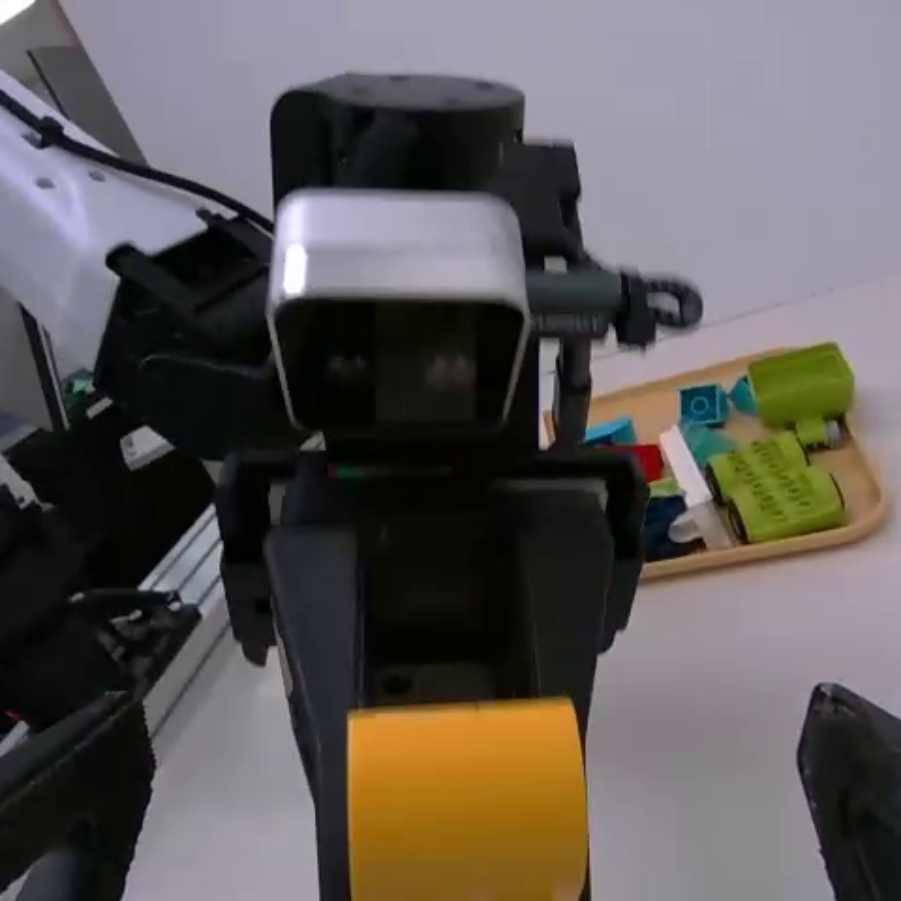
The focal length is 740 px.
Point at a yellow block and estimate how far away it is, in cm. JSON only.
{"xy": [468, 793], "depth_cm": 9.5}
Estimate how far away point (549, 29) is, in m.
0.675
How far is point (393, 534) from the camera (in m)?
0.159
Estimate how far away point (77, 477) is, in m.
1.174
